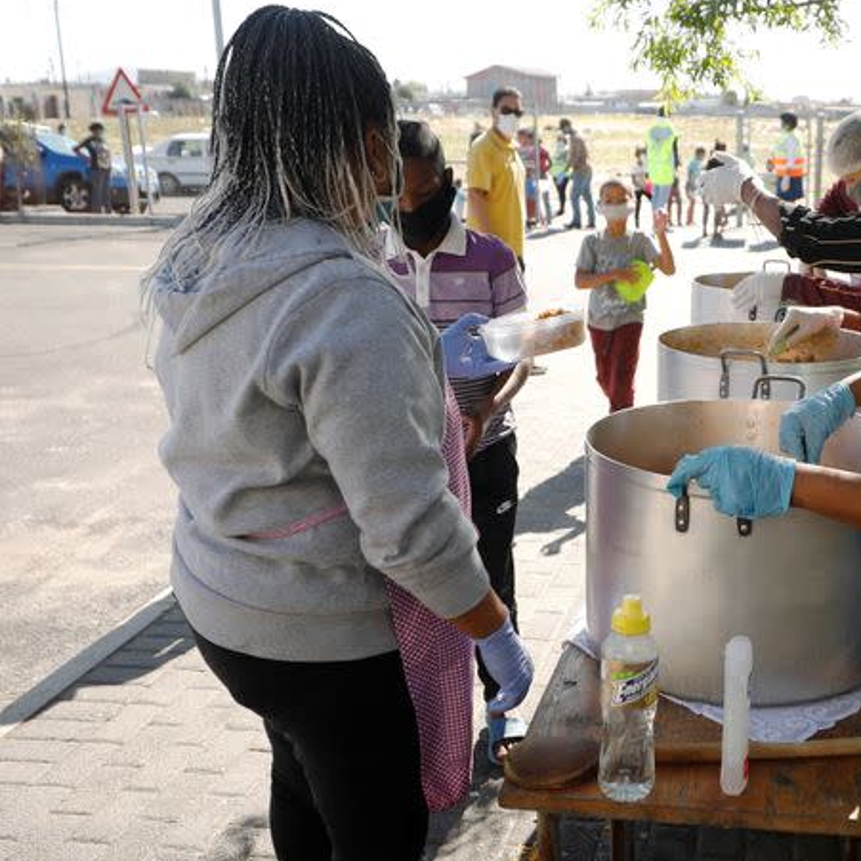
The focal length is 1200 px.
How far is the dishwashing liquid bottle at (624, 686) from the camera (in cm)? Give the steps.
Edges: (631, 594), (625, 802)
Real span ~ 31.4 cm
Apparent span = sqrt((631 - 625)**2 + (802 - 594)**2) = 208 px
Distance from the camera = focal length * real span / apparent span = 1200 * 31.4 / 208 = 181.2 cm
